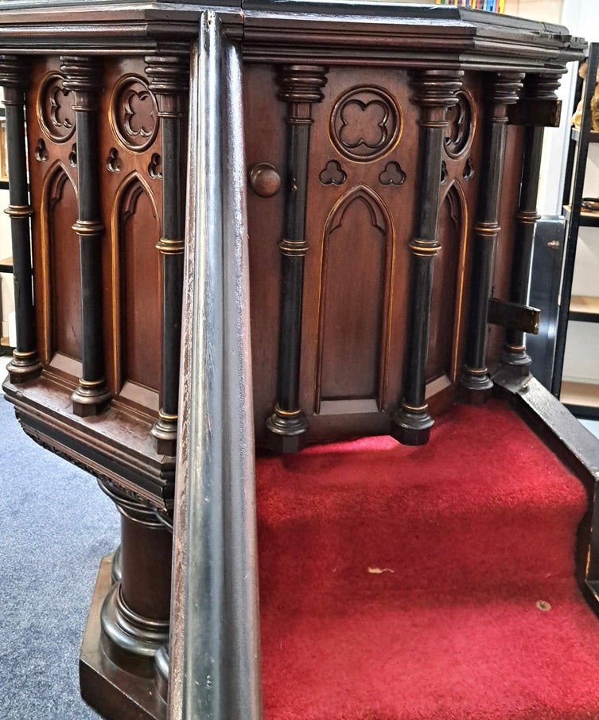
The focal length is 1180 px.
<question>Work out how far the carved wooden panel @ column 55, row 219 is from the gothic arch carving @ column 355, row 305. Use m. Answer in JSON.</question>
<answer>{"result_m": 0.68}</answer>
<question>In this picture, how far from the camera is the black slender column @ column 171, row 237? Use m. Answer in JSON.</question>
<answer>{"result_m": 2.26}</answer>
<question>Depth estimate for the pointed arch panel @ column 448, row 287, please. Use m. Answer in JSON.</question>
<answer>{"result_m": 2.70}</answer>
